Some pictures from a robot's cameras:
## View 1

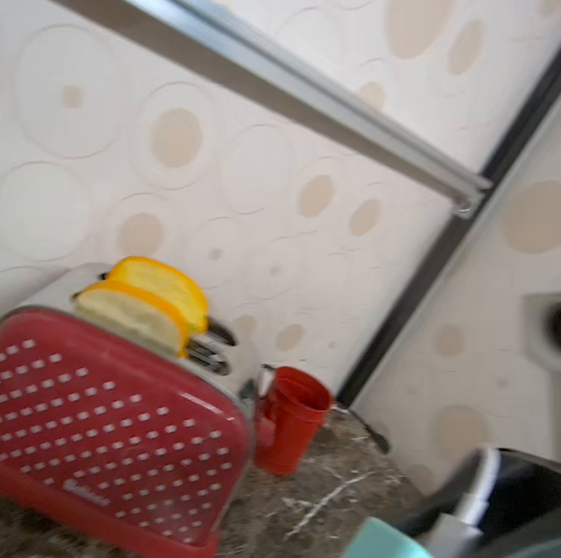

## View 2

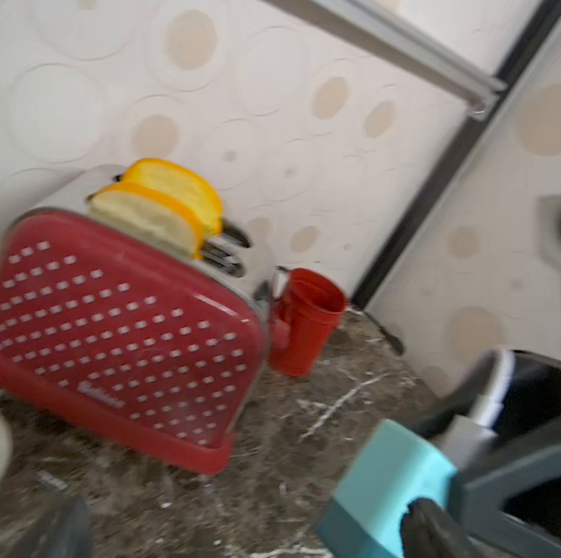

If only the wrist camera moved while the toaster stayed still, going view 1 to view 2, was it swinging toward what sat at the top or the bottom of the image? the bottom
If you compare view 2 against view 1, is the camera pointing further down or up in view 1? up
